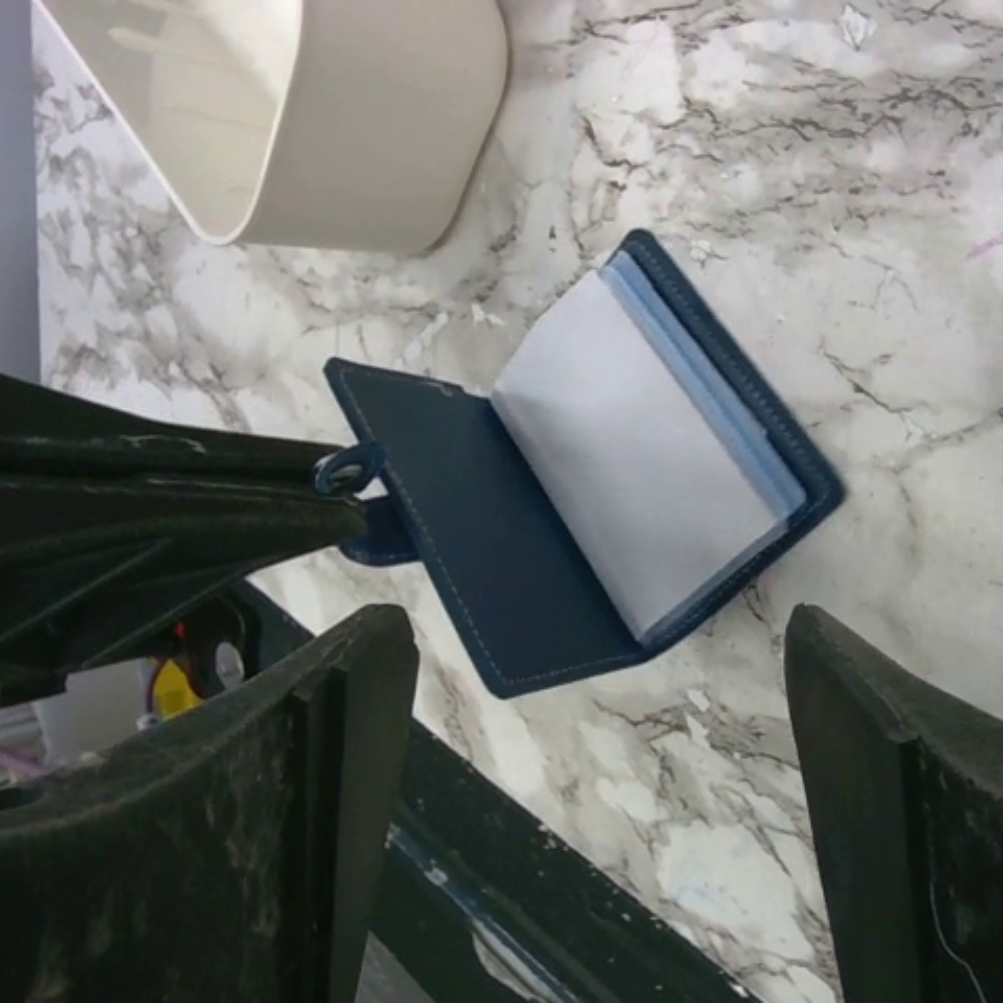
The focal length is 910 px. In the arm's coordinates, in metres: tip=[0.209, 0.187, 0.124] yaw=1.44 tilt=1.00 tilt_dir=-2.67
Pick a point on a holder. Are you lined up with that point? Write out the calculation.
Holder: at (636, 439)
Spot straight below the gripper: (900, 543)
Gap right in the image ≈ -0.079 m
Gap up in the image ≈ 0.026 m
Image right, in the arm's axes = (cos(yaw), sin(yaw)) = (cos(1.44), sin(1.44)) = (0.130, 0.991)
Image up, in the arm's axes = (-sin(yaw), cos(yaw)) = (-0.991, 0.130)
Move = gap right × image right + gap up × image up = -0.079 × (0.130, 0.991) + 0.026 × (-0.991, 0.130) = (-0.036, -0.075) m
New position = tip + move = (0.209, 0.187) + (-0.036, -0.075) = (0.173, 0.112) m
Length of the move = √((-0.036)² + (-0.075)²) = 0.083 m
Lined up (within 0.02 m)? 0.083 ≥ 0.02, so no
